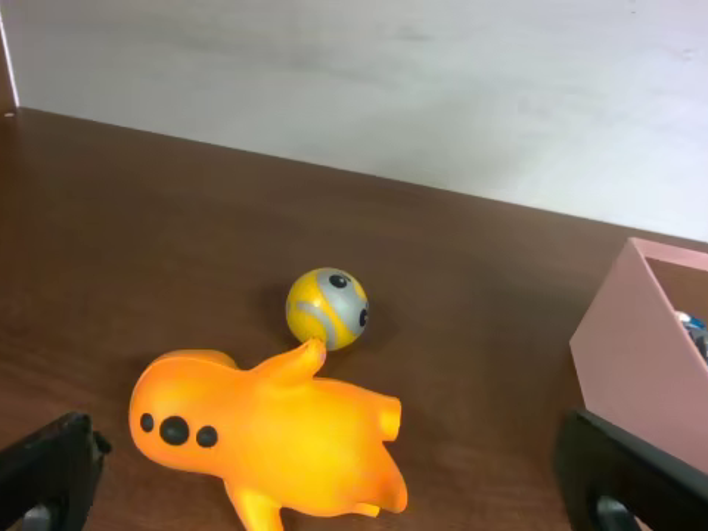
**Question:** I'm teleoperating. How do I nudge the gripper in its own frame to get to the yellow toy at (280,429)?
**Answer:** Left by 2.3 centimeters, down by 9.4 centimeters, forward by 9.5 centimeters.

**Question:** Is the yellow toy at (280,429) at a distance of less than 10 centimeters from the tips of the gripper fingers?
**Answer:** Nope.

